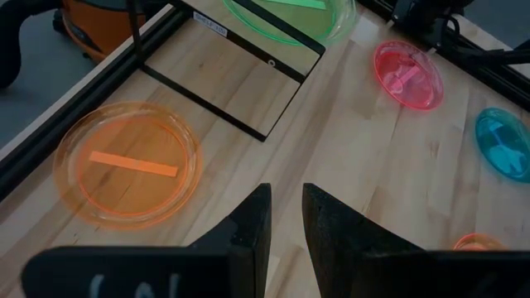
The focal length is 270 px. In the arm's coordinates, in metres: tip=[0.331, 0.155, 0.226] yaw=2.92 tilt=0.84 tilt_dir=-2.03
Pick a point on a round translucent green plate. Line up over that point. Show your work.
Round translucent green plate: at (323, 17)
Spot straight below the gripper: (226, 254)
Offset right in the image ≈ 0.070 m
Offset up in the image ≈ 0.221 m
Image right, in the arm's axes = (cos(yaw), sin(yaw)) = (cos(2.92), sin(2.92)) = (-0.976, 0.220)
Image up, in the arm's axes = (-sin(yaw), cos(yaw)) = (-0.220, -0.976)
Move = offset right × image right + offset up × image up = 0.070 × (-0.976, 0.220) + 0.221 × (-0.220, -0.976) = (-0.117, -0.200) m
Target = tip + move = (0.331, 0.155) + (-0.117, -0.200) = (0.214, -0.045) m
Length of the move = √((-0.117)² + (-0.200)²) = 0.232 m
Lined up before moving (within 0.02 m)? 0.232 ≥ 0.02, so no
